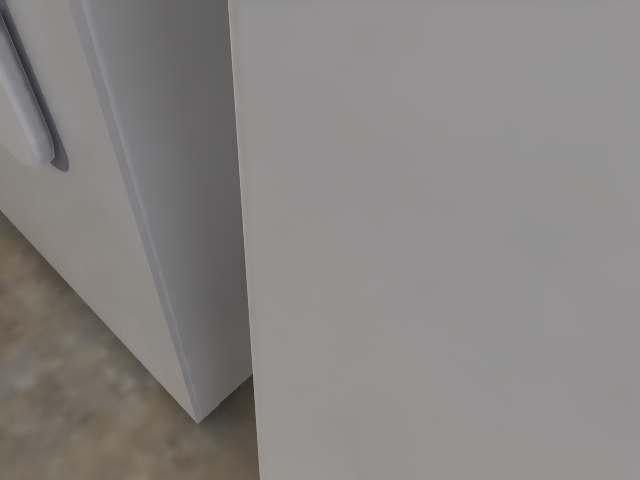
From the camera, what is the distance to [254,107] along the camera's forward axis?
0.407 feet

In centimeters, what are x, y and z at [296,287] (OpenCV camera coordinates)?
(-0.7, 1.3, 16.3)

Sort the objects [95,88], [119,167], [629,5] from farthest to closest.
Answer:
[119,167] > [95,88] > [629,5]

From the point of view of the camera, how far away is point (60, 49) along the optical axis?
260 mm

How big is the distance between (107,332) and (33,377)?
9.2 centimetres

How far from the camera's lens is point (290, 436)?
263 mm

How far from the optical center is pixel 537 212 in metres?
0.085

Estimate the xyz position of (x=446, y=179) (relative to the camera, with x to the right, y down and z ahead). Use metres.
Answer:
(0.021, -0.010, 0.095)

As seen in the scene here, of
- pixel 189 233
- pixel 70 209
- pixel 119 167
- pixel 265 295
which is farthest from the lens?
pixel 70 209

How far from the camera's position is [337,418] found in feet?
0.664

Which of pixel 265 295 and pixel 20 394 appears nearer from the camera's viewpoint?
pixel 265 295

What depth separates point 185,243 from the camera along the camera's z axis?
1.260 feet

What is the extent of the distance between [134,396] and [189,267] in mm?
315

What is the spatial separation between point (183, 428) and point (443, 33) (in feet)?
2.052

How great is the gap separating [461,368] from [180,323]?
35.1 cm

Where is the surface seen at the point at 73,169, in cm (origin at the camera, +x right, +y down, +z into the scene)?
(-15.6, -4.5, 36.7)

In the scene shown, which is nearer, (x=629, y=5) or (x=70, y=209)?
(x=629, y=5)

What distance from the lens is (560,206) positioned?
8.2 cm

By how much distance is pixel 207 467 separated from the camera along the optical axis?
0.612 meters

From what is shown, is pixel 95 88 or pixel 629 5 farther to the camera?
pixel 95 88

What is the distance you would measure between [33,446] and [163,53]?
0.512m

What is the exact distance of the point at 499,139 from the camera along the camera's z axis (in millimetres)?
83

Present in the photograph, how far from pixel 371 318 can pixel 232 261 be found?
31.7 centimetres
